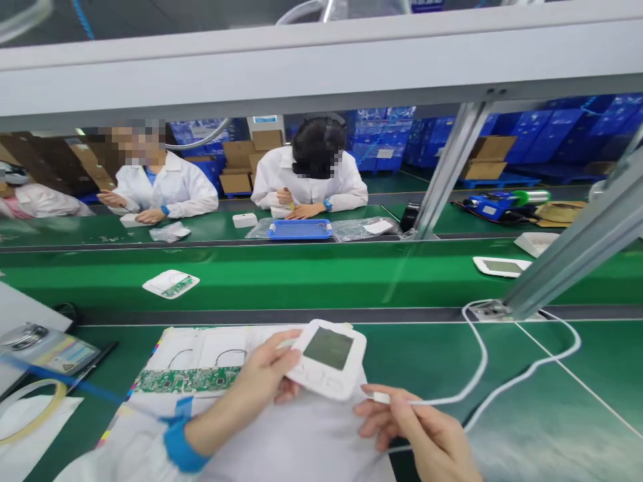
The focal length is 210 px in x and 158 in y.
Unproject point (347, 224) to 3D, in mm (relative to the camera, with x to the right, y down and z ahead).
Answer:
(89, -80, 811)

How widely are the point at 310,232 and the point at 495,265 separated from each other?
510 millimetres

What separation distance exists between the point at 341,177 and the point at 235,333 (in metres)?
0.879

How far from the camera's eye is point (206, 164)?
119.82 inches

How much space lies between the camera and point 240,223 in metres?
0.813

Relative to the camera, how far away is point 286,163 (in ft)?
3.011

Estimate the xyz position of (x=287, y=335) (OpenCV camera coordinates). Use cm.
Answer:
(-5.2, 18.7, 31.3)

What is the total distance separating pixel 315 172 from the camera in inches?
27.98

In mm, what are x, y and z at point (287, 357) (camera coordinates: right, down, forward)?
(-47, 204, 277)

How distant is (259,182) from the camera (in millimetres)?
922

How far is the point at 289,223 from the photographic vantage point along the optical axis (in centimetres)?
81.0

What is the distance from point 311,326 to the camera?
348 millimetres

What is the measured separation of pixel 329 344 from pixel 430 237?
1.892 ft

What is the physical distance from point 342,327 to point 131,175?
1234mm

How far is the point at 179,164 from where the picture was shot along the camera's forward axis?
0.921 meters

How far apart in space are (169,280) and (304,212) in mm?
583

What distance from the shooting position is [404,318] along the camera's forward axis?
47.1cm
